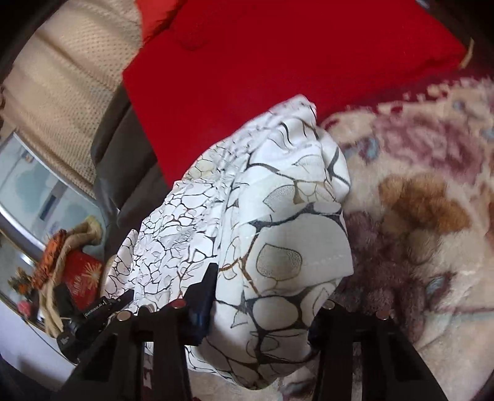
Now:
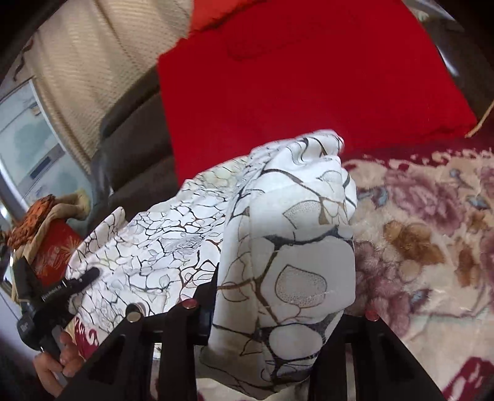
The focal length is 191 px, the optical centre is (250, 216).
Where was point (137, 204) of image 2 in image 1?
[141, 214]
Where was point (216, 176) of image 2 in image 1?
[200, 170]
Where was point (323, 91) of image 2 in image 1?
[286, 52]
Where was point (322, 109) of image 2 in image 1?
[291, 71]
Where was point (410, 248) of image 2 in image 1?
[418, 211]
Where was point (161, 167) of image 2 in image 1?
[152, 175]
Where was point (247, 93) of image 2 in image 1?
[210, 79]
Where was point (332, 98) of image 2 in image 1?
[298, 56]
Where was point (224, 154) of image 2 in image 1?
[204, 146]
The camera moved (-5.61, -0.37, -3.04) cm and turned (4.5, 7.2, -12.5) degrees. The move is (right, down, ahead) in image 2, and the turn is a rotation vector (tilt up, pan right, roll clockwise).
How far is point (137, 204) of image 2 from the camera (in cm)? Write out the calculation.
Match in image 1: (141, 214)
Lens distortion: too large to triangulate
Estimated depth ≈ 55.4 cm
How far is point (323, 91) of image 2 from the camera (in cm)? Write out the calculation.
Match in image 1: (286, 52)
Lens distortion: too large to triangulate
Estimated depth ≈ 31.2 cm
